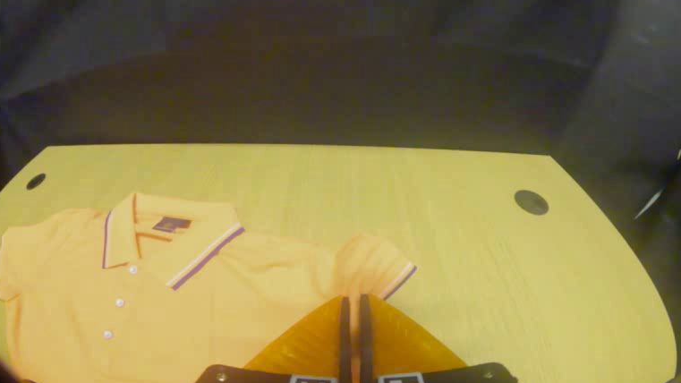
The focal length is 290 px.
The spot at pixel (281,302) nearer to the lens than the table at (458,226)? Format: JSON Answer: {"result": true}
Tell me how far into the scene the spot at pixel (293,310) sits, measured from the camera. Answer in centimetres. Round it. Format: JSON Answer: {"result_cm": 21}
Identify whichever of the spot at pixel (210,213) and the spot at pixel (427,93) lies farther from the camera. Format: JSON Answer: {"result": "spot at pixel (427,93)"}
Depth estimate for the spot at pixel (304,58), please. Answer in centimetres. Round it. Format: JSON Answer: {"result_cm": 32}
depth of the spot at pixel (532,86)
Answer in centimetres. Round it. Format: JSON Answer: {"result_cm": 32}
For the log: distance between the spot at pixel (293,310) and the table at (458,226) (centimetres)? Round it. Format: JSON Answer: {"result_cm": 19}
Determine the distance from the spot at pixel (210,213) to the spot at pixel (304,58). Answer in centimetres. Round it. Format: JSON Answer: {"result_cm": 24}
